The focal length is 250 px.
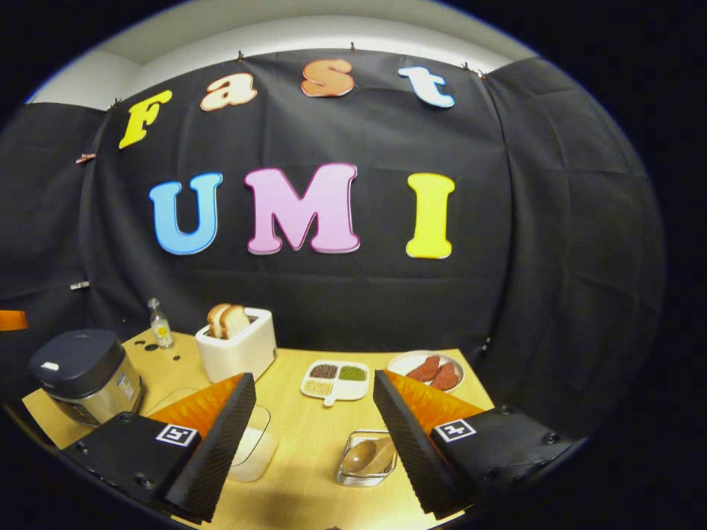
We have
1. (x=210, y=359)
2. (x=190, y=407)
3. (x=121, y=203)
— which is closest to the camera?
(x=190, y=407)

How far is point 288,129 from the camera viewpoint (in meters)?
0.669

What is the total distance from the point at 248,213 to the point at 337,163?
1.122ft

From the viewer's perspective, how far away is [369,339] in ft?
2.732

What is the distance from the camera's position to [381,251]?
786 mm

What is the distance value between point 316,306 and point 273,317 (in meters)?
0.158

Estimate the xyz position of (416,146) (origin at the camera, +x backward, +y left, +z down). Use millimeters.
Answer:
(-749, -244, -476)

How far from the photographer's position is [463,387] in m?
0.483

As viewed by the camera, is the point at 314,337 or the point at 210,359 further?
the point at 314,337

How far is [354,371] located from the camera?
1.875 feet

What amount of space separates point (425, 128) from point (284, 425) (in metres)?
1.101

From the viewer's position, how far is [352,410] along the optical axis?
1.397ft

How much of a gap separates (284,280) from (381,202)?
0.429 m

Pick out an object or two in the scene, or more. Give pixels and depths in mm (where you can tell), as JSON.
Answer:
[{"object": "wooden spoon", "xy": [363, 453]}, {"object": "bench", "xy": [302, 451], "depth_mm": 298}]

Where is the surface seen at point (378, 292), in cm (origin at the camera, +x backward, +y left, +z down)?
(-80.7, -8.8, 10.4)

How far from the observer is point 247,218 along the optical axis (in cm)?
70.7

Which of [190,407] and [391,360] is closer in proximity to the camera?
[190,407]

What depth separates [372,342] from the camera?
0.835 metres
